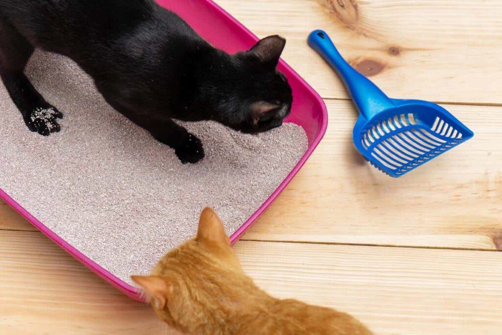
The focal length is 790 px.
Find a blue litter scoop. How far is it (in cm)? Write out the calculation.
Position in the image: (392, 120)
Edges: (308, 42), (438, 155)
Size in pixels = sqrt((438 - 308)^2 + (155 - 42)^2) = 172 px
Physical size: about 25.0 cm
Depth = focal length * physical size / size in pixels = 790 * 25.0 / 172 = 114.8 cm
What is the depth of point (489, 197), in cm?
114.1
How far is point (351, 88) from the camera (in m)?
1.165
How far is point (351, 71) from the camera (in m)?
1.171
